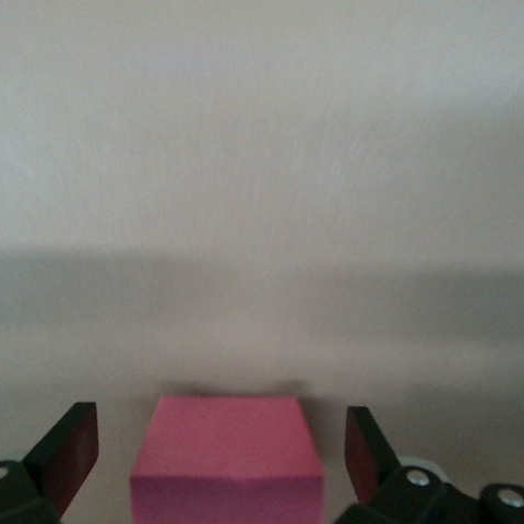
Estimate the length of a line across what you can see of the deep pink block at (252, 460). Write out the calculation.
Actual span: about 5.8 cm
Edge pixels: (137, 460), (319, 460)
Span in the image = 319 - 137 = 182 px
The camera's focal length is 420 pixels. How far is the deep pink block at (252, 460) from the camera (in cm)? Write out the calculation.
Distance = focal length * actual span / span in the image = 420 * 5.8 / 182 = 13.4 cm
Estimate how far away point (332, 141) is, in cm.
16.9
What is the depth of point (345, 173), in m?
0.170
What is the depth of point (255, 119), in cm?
16.7
